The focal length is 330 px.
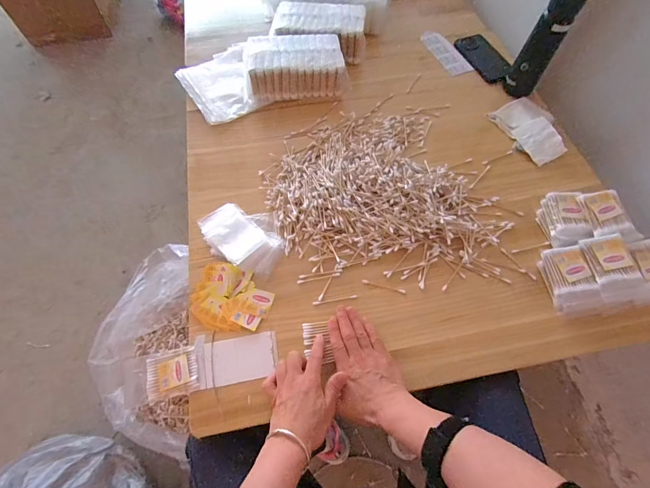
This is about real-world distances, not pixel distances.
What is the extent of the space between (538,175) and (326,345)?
469mm

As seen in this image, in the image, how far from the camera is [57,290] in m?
1.05

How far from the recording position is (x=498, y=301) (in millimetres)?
493

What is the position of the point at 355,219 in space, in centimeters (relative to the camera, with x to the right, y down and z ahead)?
(5.0, -3.9, 53.5)

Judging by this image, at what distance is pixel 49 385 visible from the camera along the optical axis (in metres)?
0.91

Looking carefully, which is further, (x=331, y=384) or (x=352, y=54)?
(x=352, y=54)

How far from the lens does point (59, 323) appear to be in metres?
1.02

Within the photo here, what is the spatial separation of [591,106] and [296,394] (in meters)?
0.76

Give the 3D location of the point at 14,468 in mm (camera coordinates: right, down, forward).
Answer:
(-654, 472, 691)

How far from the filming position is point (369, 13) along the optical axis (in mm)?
718

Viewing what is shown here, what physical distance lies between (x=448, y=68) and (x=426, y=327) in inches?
22.18

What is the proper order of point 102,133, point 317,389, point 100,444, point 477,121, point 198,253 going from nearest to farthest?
1. point 317,389
2. point 198,253
3. point 477,121
4. point 100,444
5. point 102,133

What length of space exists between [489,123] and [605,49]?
0.757 feet

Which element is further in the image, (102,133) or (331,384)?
(102,133)

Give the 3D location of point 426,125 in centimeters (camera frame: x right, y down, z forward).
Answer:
(19.8, -23.3, 64.3)

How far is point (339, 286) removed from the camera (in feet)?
1.67

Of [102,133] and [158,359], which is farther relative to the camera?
[102,133]

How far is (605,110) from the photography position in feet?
2.00

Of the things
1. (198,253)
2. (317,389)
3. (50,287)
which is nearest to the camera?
(317,389)

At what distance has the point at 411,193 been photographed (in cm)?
53.9

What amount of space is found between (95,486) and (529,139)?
3.653 feet

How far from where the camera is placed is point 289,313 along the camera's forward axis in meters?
0.49

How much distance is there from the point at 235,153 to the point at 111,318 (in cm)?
52.5
